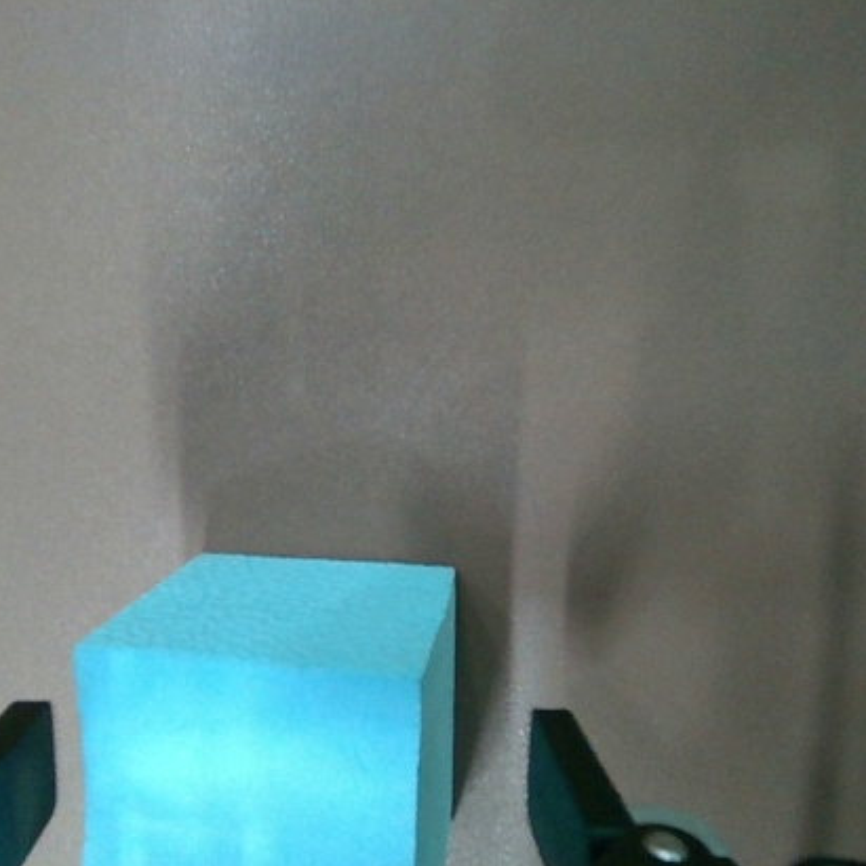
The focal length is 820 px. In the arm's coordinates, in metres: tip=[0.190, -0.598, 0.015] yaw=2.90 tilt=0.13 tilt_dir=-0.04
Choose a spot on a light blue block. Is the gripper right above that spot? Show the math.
Light blue block: at (264, 772)
Going straight down, the gripper lands at: (292, 749)
Error right in the image ≈ 0.003 m
Error up in the image ≈ 0.014 m, ignoring height (the point only appears below the landing spot because of the viewpoint)
Image right, in the arm's axes = (cos(yaw), sin(yaw)) = (cos(2.90), sin(2.90)) = (-0.971, 0.239)
Image up, in the arm's axes = (-sin(yaw), cos(yaw)) = (-0.239, -0.971)
Move = error right · image right + error up · image up = 0.003 · (-0.971, 0.239) + 0.014 · (-0.239, -0.971) = (-0.006, -0.013) m
Goal = tip + move = (0.190, -0.598) + (-0.006, -0.013) = (0.184, -0.611) m
Distance to move = √((-0.006)² + (-0.013)²) = 0.014 m
Lined up (within 0.02 m)? 0.014 < 0.02, so yes
